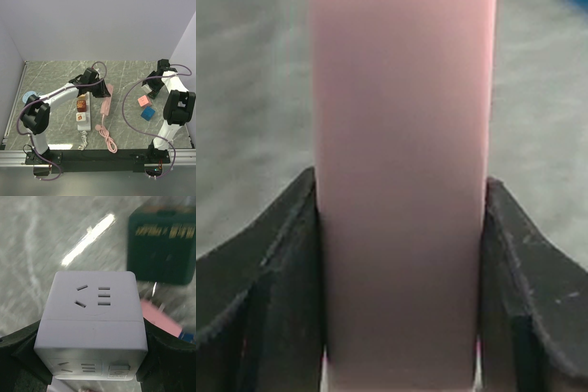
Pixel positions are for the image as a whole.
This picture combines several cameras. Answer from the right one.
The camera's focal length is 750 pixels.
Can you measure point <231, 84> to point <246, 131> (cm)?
Close to 2.0 cm.

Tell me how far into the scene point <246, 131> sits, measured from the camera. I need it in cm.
Point <246, 131> sits about 28.8 cm away.

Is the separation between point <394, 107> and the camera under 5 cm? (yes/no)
No.

